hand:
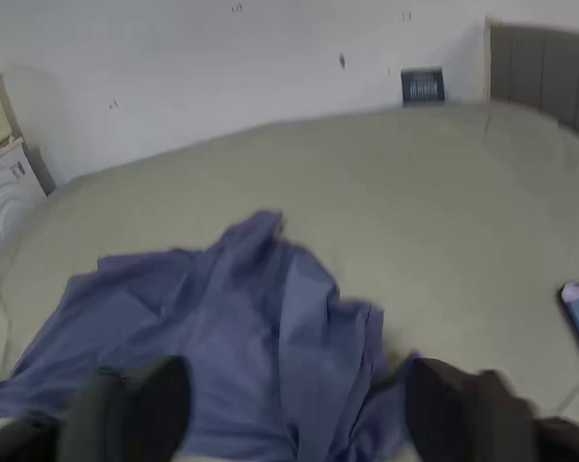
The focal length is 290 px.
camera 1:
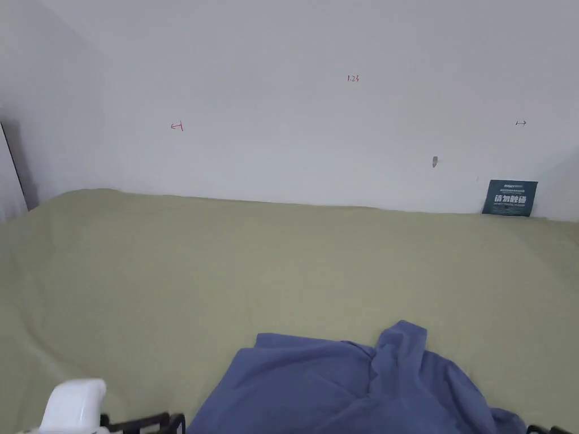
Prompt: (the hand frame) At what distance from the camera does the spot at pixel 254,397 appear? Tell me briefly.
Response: Looks like 0.196 m.

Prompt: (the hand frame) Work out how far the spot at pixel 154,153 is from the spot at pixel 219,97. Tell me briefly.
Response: About 0.406 m, straight-line.

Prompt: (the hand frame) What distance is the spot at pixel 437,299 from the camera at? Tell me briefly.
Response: The camera is 0.285 m from the spot at pixel 437,299.

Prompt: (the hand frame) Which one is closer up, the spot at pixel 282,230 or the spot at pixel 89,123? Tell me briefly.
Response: The spot at pixel 282,230 is closer to the camera.

